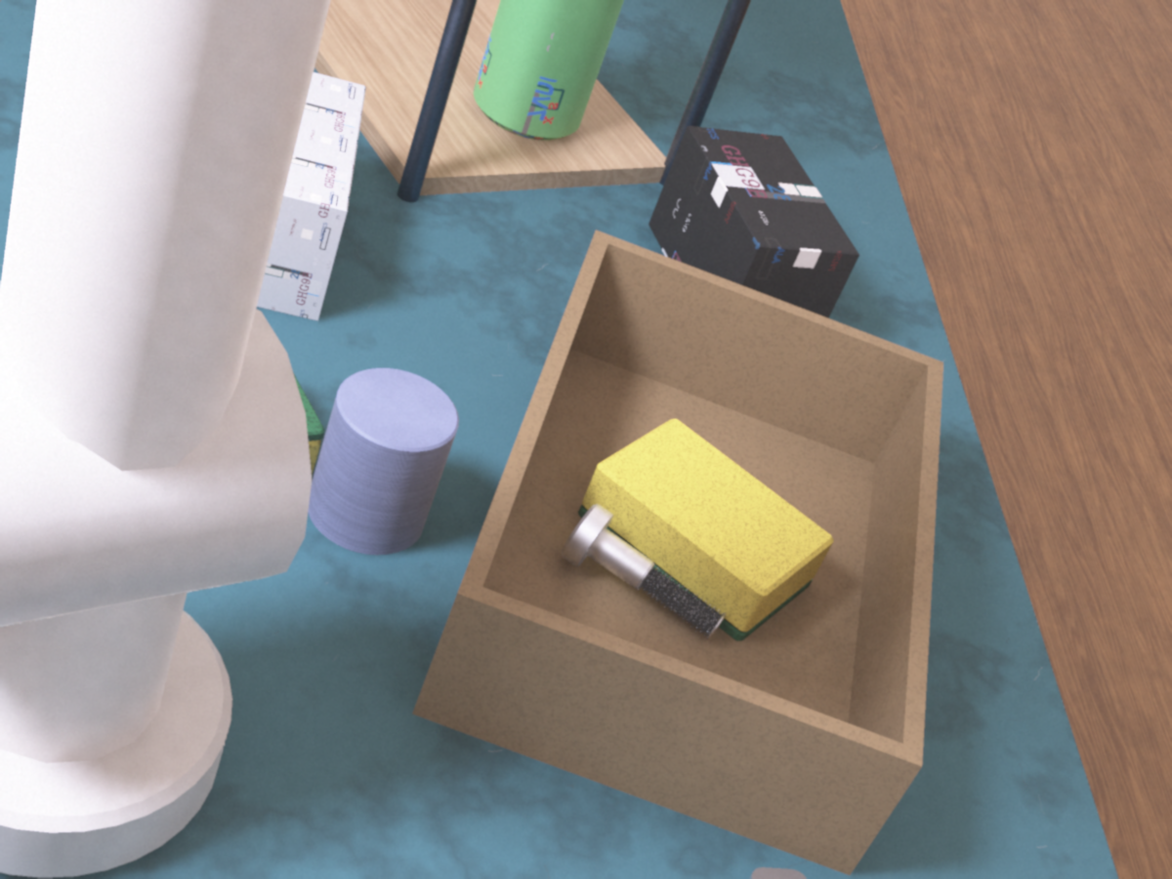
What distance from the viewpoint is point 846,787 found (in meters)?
0.731

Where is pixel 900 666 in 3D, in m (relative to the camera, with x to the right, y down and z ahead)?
(0.137, 0.099, 0.771)

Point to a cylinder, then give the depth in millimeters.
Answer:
(381,460), 781 millimeters

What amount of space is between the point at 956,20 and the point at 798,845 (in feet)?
9.792

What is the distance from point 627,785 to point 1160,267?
2429 mm

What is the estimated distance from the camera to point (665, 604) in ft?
2.748

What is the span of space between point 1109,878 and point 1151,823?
1.204m

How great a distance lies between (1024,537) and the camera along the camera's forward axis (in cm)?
225.7

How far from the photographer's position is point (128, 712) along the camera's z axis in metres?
0.641

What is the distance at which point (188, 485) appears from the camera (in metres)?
0.564

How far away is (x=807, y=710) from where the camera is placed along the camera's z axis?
72.0 cm

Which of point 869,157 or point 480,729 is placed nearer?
point 480,729

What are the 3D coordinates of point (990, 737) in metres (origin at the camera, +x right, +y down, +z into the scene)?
(0.195, 0.144, 0.855)

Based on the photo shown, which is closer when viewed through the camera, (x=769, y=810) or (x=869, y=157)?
(x=769, y=810)

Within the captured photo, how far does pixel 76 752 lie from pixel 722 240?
1.708ft

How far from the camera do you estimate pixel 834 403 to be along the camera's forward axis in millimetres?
973

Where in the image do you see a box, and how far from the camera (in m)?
(752, 219), 1.008 m

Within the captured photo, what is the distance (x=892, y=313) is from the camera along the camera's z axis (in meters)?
1.126

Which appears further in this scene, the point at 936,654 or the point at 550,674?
the point at 936,654
